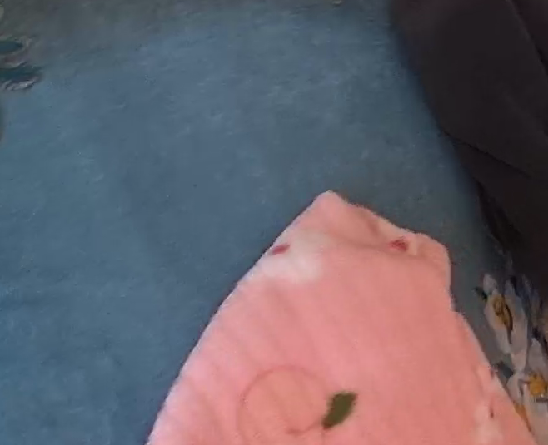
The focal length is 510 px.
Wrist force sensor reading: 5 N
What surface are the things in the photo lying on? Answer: They are lying on a blue fabric surface with some floral patterning near the edges.
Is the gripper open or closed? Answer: The gripper can't be seen in this photo, so there's no telling whether it is open or closed.
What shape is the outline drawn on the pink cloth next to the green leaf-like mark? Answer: It is a thin, roughly circular outline.
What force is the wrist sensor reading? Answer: The wrist force sensor reads 5 N.
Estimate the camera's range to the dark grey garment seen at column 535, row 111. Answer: 28.3 centimeters
